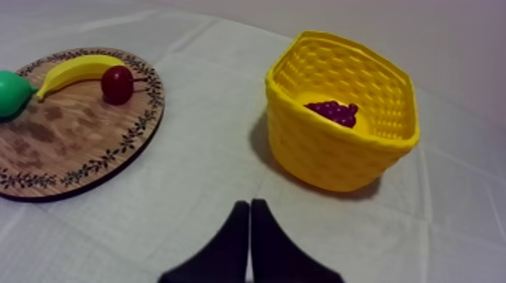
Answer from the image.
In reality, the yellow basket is 0.167 m wide.
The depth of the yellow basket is 0.295 m.
